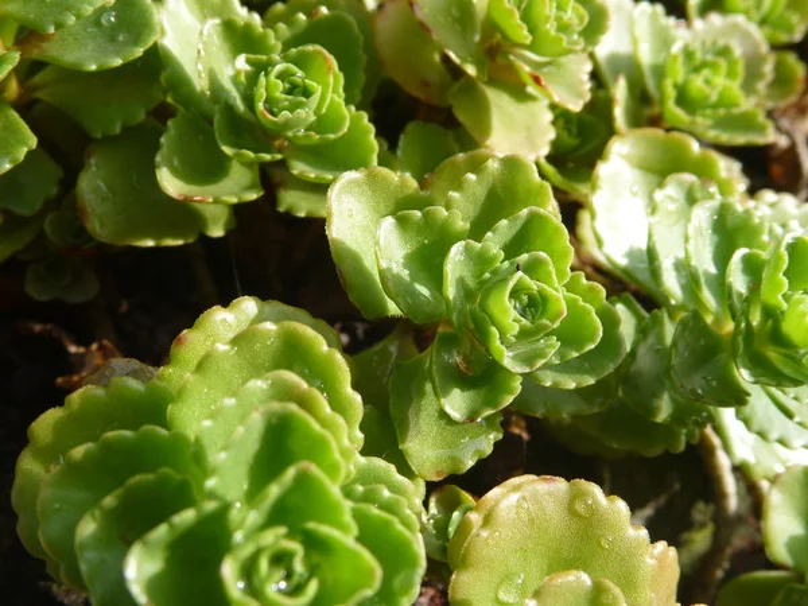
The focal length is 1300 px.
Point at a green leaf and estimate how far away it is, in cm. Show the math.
Position in the image: (256, 365)
Opposite edges: (174, 369), (346, 366)
Size in the image = sqrt((346 - 174)^2 + (369 - 366)^2) = 172 px
Real size: about 1.7 cm
Depth = focal length * real size / size in the image = 1300 * 1.7 / 172 = 12.8 cm
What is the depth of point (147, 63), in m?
0.160
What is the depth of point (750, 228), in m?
0.157
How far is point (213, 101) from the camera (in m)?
0.153
